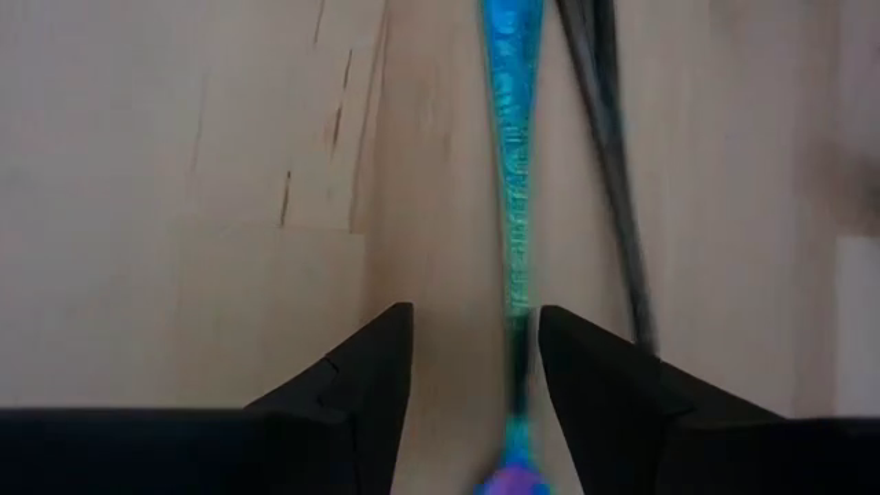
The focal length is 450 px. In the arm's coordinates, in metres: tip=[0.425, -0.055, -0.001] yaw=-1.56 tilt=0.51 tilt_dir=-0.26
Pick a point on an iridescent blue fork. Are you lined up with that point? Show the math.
Iridescent blue fork: pixel (513, 248)
Going straight down, the gripper lands at: (482, 329)
Gap right in the image ≈ 0.007 m
Gap up in the image ≈ 0.021 m
Image right, in the arm's axes = (cos(yaw), sin(yaw)) = (cos(-1.56), sin(-1.56)) = (0.011, -1.000)
Image up, in the arm's axes = (-sin(yaw), cos(yaw)) = (1.000, 0.011)
Move = gap right * image right + gap up * image up = 0.007 * (0.011, -1.000) + 0.021 * (1.000, 0.011) = (0.021, -0.007) m
New position = tip + move = (0.425, -0.055) + (0.021, -0.007) = (0.446, -0.062) m
Length of the move = sqrt(0.021^2 + (-0.007)^2) = 0.022 m
Lined up (within 0.02 m)? 0.022 >= 0.02, so no
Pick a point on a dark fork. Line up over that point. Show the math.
Dark fork: pixel (604, 151)
Going straight down, the gripper lands at: (482, 329)
Gap right in the image ≈ 0.033 m
Gap up in the image ≈ 0.047 m
Image right, in the arm's axes = (cos(yaw), sin(yaw)) = (cos(-1.56), sin(-1.56)) = (0.011, -1.000)
Image up, in the arm's axes = (-sin(yaw), cos(yaw)) = (1.000, 0.011)
Move = gap right * image right + gap up * image up = 0.033 * (0.011, -1.000) + 0.047 * (1.000, 0.011) = (0.047, -0.032) m
New position = tip + move = (0.425, -0.055) + (0.047, -0.032) = (0.472, -0.087) m
Length of the move = sqrt(0.047^2 + (-0.032)^2) = 0.057 m
Lined up before moving (within 0.02 m)? 0.057 >= 0.02, so no
